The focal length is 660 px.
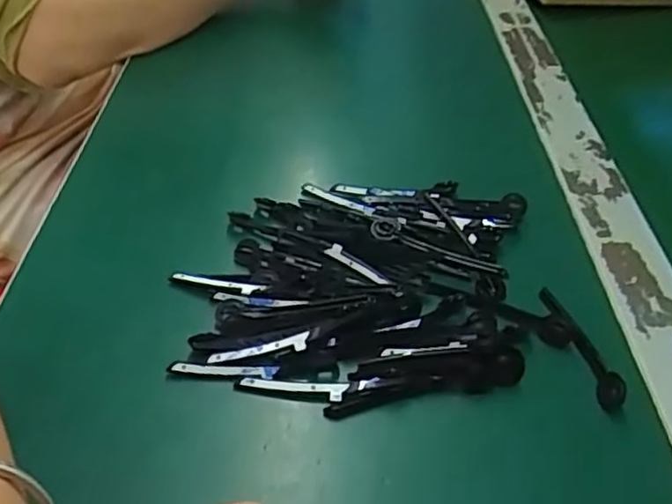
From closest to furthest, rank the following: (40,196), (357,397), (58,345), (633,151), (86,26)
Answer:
(357,397), (58,345), (86,26), (40,196), (633,151)

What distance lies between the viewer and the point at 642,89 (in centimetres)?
74.6

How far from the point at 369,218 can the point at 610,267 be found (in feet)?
0.423

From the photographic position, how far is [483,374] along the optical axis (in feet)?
0.946

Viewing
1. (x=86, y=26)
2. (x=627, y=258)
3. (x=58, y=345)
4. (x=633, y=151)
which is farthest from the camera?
(x=633, y=151)

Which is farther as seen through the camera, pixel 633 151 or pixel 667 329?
pixel 633 151

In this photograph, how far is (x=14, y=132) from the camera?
2.217 feet

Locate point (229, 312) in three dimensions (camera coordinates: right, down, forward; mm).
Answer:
(-51, 29, 314)

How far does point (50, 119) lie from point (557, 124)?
0.517 meters

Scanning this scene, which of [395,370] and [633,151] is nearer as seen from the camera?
[395,370]

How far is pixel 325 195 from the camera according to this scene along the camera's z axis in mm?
384

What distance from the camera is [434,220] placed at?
1.178ft

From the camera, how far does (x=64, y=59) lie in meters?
0.473

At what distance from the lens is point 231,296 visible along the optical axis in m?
0.318

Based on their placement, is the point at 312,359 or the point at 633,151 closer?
the point at 312,359

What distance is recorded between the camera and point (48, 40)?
468mm

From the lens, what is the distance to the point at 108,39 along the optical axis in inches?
18.23

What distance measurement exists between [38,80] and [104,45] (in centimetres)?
6.5

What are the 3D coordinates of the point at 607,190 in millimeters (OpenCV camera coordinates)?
(163, -37, 402)

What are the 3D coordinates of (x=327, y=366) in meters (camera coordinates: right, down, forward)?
(-0.004, 0.051, 0.299)

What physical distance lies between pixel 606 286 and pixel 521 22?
12.97 inches

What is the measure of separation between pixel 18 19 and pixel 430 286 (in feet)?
1.123

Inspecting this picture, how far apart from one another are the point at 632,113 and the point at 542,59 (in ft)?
1.024
